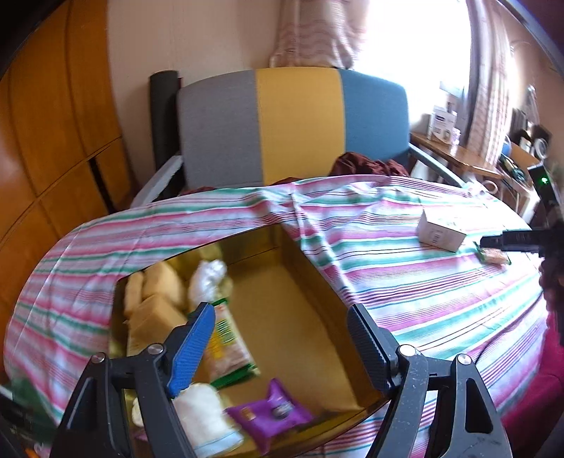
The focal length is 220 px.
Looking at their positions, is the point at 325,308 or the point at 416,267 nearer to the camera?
the point at 325,308

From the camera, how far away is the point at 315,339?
0.795 ft

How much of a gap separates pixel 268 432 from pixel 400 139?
1.189 metres

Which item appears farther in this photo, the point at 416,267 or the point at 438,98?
the point at 438,98

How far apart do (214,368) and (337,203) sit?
39.5 cm

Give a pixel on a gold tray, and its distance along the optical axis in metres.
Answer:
(317,278), 0.257 metres

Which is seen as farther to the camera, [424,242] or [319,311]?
[424,242]

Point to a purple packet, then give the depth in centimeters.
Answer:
(271, 416), 14.8 centimeters

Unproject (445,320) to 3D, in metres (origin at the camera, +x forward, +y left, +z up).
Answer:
(0.234, -0.241, -0.109)

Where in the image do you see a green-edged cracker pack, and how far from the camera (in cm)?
[226, 349], 21.4 cm

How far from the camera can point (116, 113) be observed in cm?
85.2

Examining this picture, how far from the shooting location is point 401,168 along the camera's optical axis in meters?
0.619

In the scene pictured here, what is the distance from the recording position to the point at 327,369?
214 mm

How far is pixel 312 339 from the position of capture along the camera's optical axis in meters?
0.243

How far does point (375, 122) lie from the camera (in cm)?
83.5

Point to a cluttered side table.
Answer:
(458, 152)

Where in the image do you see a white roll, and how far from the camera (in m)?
[204, 419], 0.137 m

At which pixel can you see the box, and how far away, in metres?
(441, 233), 0.333 metres

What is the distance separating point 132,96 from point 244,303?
1389 millimetres

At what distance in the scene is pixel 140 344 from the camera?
0.673 feet

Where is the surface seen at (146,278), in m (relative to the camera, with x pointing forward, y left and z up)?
(0.246, 0.177, -0.043)

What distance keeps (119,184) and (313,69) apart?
3.921ft

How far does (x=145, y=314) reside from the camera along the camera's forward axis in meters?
0.188
